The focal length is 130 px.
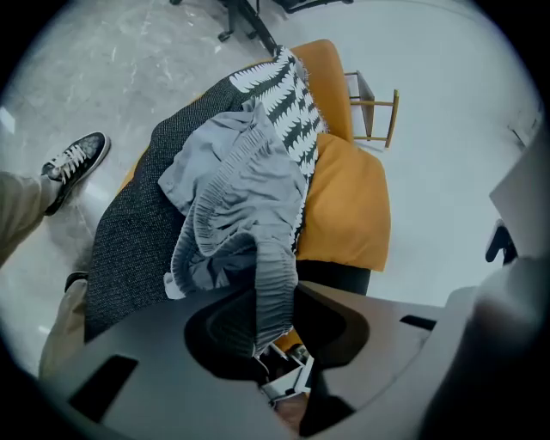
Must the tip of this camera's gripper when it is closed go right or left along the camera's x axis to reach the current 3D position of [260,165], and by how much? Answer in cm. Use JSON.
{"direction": "left", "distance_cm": 3.0}

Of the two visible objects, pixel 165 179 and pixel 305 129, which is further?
pixel 305 129

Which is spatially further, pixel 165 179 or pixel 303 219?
pixel 303 219

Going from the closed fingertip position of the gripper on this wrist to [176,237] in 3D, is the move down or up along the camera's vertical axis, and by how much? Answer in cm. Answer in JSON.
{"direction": "up", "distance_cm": 3.0}

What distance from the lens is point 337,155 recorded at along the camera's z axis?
1.393 ft

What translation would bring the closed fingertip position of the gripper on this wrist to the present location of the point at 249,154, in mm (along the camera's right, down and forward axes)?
(-43, -143, 60)

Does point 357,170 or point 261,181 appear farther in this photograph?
point 357,170

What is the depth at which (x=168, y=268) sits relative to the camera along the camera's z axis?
0.122 meters

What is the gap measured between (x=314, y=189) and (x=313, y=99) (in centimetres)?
40.6

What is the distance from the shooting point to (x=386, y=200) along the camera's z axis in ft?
1.408

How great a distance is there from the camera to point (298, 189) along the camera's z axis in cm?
32.0

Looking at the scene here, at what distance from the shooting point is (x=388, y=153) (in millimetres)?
643

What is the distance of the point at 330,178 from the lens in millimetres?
407

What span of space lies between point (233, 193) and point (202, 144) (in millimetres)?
69

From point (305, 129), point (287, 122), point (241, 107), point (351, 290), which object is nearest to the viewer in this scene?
point (241, 107)

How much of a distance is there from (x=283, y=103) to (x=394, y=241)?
0.704 meters

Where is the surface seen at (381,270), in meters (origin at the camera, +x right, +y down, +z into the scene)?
(0.446, 0.219, 0.428)

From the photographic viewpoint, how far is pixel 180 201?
0.117 m

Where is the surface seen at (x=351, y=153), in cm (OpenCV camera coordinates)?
(30.7, -25.7, 44.2)

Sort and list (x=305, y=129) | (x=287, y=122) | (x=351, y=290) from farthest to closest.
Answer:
(x=351, y=290) > (x=305, y=129) > (x=287, y=122)

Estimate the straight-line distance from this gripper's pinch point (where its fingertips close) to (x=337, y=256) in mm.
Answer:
337

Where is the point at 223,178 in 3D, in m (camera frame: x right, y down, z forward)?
(-0.062, -0.048, 0.148)

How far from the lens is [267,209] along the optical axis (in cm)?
19.7

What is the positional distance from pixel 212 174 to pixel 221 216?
0.170 ft

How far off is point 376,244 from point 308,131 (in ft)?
1.497

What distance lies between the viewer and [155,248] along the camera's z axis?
10.3 centimetres

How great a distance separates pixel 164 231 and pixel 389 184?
924 mm
